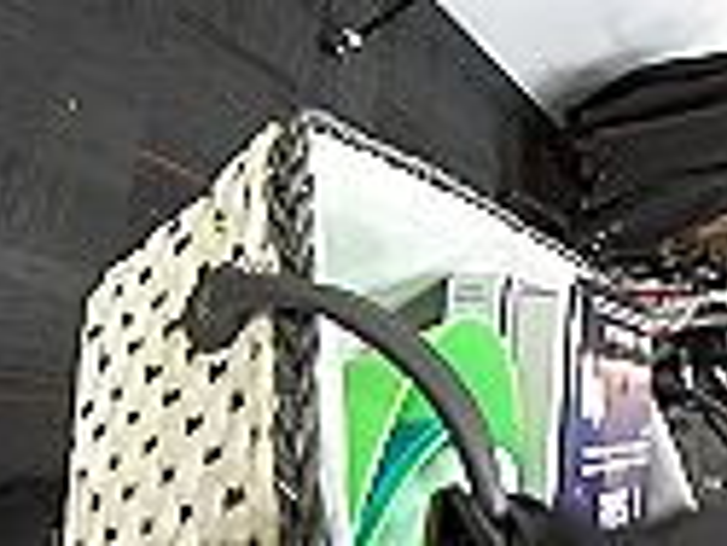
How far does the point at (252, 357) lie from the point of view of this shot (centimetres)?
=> 15.8 cm
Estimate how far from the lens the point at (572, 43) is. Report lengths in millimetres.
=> 1900 mm
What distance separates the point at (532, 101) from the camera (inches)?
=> 86.9 in
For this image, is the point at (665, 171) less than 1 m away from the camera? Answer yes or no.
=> no
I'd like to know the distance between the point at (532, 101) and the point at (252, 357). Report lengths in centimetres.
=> 230.6 cm
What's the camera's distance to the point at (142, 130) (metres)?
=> 1.016 m
